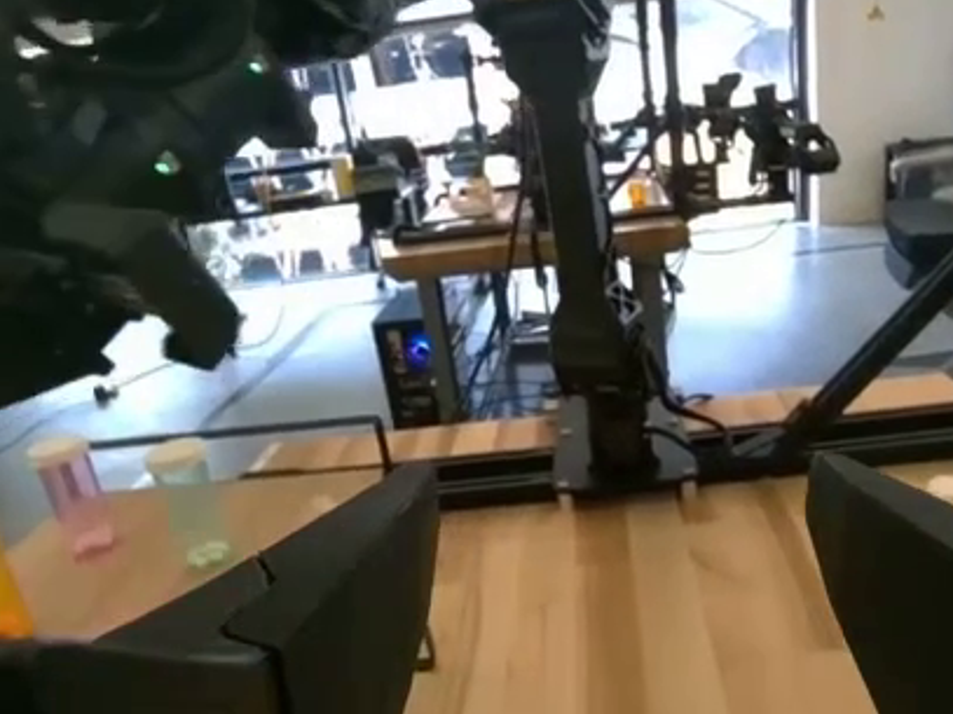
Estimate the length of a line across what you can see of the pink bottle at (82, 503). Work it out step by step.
True size: about 6.4 cm
Edges: (53, 438), (104, 551)
Size in pixels = sqrt((104 - 53)^2 + (551 - 438)^2) = 124 px
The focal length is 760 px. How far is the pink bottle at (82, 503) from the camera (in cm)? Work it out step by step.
Distance = focal length * true size / size in pixels = 760 * 6.4 / 124 = 39.2 cm
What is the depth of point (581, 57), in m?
0.532
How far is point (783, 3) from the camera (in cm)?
408.4
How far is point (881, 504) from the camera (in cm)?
8.6
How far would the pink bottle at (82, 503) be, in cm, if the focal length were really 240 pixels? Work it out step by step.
Distance = focal length * true size / size in pixels = 240 * 6.4 / 124 = 12.4 cm
